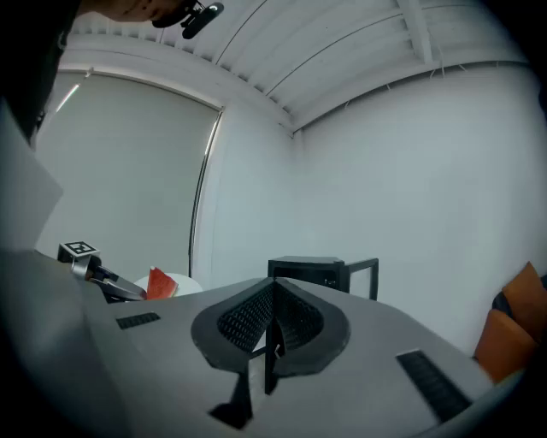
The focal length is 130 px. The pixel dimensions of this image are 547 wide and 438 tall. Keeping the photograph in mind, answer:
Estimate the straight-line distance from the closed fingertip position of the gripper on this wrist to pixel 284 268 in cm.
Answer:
61.6

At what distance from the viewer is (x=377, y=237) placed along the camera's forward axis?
2.969 ft

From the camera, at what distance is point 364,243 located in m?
0.981

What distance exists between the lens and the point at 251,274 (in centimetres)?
100.2

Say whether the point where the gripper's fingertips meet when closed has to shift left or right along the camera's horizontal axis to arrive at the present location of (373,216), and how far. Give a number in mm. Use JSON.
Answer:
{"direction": "right", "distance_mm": 865}

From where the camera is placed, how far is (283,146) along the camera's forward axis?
1.577 m

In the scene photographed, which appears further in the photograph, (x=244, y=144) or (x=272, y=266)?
(x=244, y=144)

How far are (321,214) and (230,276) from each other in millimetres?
1057

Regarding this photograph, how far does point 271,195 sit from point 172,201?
0.900 m

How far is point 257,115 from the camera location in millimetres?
1364

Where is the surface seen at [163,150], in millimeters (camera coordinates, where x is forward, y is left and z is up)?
(846, 967, 573)

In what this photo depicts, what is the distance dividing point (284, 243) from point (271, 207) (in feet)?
1.281

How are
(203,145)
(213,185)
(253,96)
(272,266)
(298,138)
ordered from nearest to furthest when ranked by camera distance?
(272,266) → (213,185) → (203,145) → (253,96) → (298,138)

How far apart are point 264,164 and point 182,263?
3.920ft

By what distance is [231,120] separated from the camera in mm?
1099

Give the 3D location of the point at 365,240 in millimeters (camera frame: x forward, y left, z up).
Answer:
(978, -793, -219)

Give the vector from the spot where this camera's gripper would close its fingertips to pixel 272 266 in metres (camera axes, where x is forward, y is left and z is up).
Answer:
(0.566, 0.005, -0.223)

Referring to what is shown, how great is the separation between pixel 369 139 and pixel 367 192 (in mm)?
569

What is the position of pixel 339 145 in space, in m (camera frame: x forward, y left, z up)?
(1.267, -0.740, 0.793)

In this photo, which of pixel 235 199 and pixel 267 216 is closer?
pixel 235 199

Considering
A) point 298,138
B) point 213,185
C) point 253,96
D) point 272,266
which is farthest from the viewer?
point 298,138

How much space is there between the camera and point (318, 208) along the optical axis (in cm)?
136.8

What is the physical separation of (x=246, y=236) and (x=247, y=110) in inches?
56.68

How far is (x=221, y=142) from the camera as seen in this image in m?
1.007

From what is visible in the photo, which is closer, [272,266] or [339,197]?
[272,266]

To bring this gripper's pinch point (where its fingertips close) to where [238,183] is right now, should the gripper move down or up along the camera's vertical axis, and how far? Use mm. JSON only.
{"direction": "up", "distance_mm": 332}

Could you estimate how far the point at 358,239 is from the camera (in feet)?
3.367
